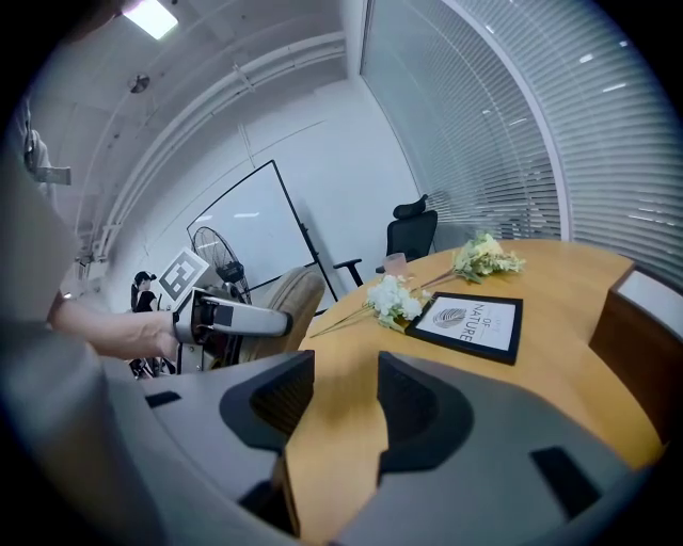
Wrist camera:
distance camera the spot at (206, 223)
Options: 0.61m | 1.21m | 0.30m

1.21m

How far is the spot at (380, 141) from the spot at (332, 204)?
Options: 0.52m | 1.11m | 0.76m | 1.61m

0.76m

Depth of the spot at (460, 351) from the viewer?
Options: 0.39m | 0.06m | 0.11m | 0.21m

0.21m

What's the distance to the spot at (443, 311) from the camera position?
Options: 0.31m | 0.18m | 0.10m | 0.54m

0.31m

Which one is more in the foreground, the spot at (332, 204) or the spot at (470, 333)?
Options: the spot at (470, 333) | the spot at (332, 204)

the spot at (470, 333)

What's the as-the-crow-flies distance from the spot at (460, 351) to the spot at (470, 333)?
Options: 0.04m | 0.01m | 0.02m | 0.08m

0.04m

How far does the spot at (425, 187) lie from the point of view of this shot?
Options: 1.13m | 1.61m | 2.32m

1.13m

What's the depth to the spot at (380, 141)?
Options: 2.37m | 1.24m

1.24m

